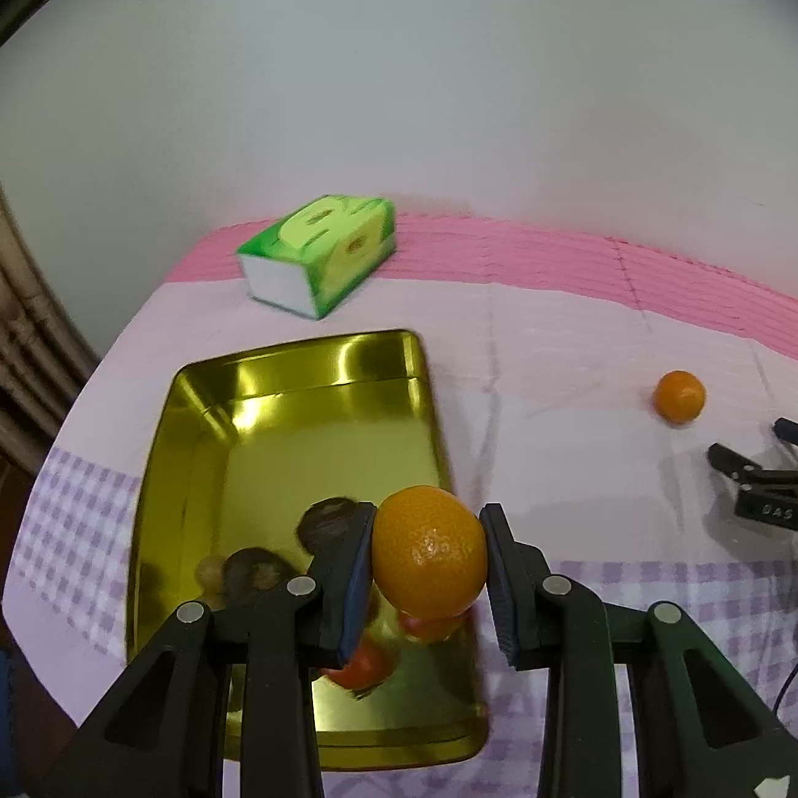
- Guess how far the cloth located at (549,333) is from the lens.
- ~297 mm.
- Confirm or deny: the orange located at (426,541) is wider than 10 mm.
- Yes.
- Give me the range from the camera to the orange located at (426,541).
- ~90 mm.
